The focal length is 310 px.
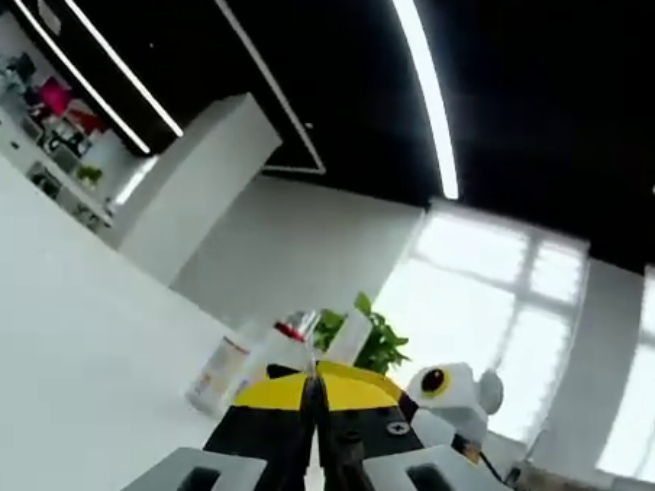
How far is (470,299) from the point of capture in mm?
2296

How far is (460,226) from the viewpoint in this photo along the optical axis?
8.731ft

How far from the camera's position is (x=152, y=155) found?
13.763ft

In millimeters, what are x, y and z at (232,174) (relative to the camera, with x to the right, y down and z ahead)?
(-942, -705, 2905)

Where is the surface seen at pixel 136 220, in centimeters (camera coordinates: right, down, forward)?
(-164.9, -20.0, 229.9)

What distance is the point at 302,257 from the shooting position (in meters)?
2.979

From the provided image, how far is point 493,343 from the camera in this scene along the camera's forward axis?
2.047m

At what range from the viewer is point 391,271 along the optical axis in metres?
2.631

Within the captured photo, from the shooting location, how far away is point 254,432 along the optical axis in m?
0.071

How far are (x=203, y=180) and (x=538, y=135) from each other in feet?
9.500

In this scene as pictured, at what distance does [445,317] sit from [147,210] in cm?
266.5

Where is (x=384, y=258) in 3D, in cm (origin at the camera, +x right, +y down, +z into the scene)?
(51.1, 11.8, 271.6)

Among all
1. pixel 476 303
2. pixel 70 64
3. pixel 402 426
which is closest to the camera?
pixel 402 426

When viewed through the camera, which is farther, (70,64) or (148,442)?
(70,64)

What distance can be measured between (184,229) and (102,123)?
9.024 feet

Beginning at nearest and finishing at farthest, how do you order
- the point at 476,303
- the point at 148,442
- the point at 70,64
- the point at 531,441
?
1. the point at 148,442
2. the point at 531,441
3. the point at 476,303
4. the point at 70,64

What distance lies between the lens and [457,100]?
192.2 centimetres

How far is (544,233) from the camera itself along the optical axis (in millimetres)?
2318

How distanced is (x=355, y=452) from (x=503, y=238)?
287.1 cm

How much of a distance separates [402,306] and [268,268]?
1.350 meters

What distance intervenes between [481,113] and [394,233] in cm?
135.1

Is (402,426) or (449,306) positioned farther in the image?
(449,306)

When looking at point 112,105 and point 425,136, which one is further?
point 112,105
